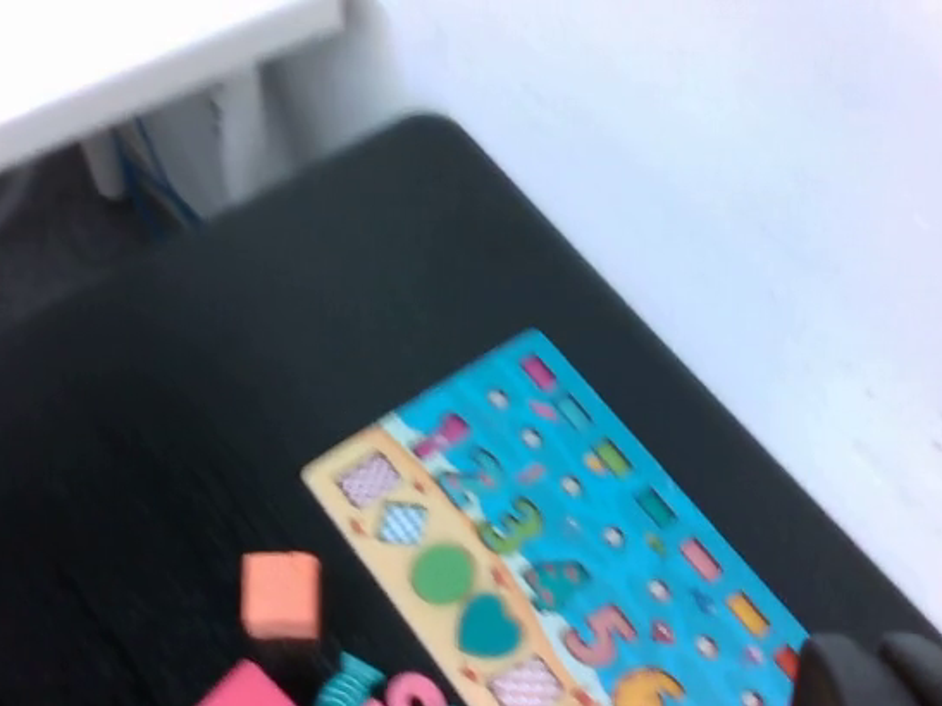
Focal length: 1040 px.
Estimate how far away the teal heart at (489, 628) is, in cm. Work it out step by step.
True span ≈ 3.4 cm
Opposite edges: (489, 594), (489, 656)
Span in pixels = 656 − 594 = 62 px
Distance from the camera = focal length × true span ÷ span in pixels = 1040 × 3.4 ÷ 62 = 57.0 cm
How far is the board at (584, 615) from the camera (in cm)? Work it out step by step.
True span ≈ 17.9 cm
Opposite edges: (465, 703), (711, 524)
Span in pixels = √((711 − 465)² + (703 − 524)²) = 304 px
Distance from the camera = focal length × true span ÷ span in pixels = 1040 × 17.9 ÷ 304 = 61.2 cm
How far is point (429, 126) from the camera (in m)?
0.74
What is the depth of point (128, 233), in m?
1.70
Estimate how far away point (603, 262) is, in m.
0.70
